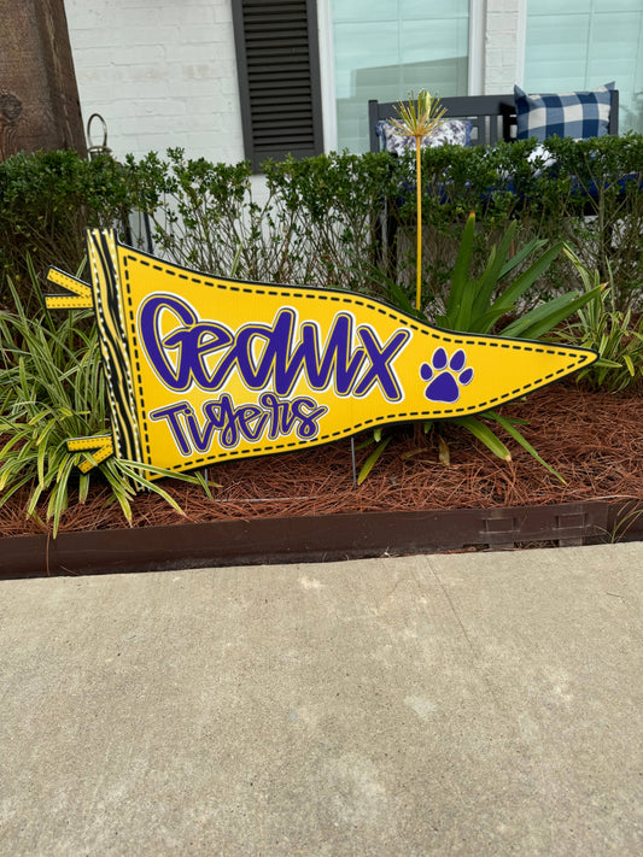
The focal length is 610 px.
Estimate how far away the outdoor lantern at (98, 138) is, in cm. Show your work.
Edges: (93, 112), (100, 156)
Actual size ≈ 24.2 cm
Apparent size = √((100 - 93)² + (156 - 112)²) = 45 px
Depth = focal length × actual size / apparent size = 610 × 24.2 / 45 = 328.0 cm
